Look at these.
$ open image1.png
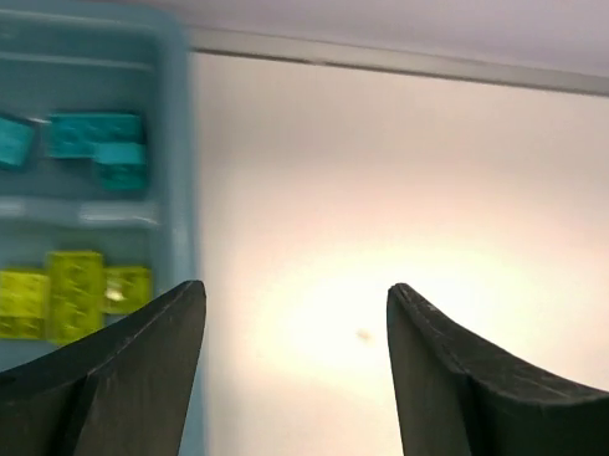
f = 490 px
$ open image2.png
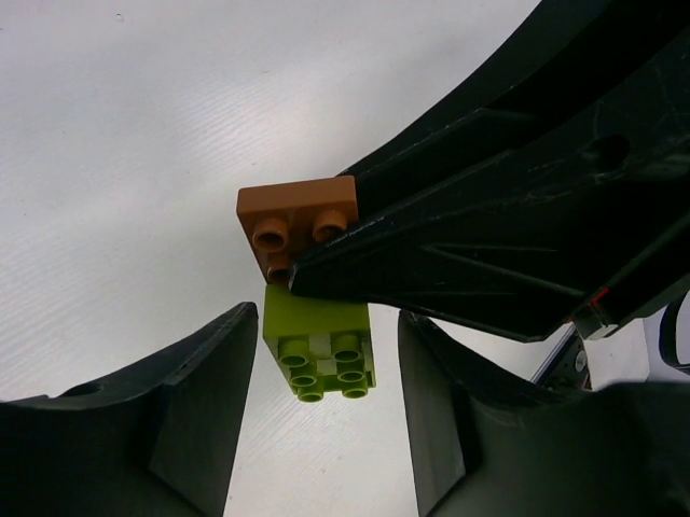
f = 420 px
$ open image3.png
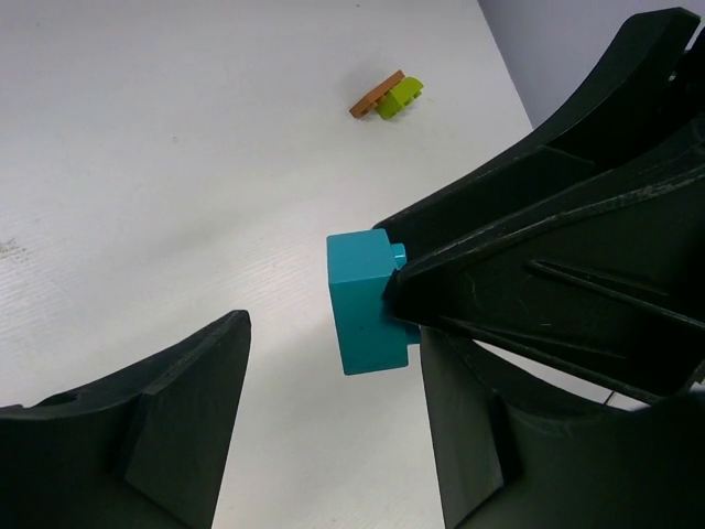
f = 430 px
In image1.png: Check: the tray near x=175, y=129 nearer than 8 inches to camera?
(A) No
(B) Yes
(A)
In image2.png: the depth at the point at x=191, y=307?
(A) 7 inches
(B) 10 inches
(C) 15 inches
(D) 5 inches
(B)
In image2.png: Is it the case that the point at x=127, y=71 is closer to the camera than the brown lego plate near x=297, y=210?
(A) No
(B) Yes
(A)
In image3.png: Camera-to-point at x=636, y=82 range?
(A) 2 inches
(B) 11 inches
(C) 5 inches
(C)
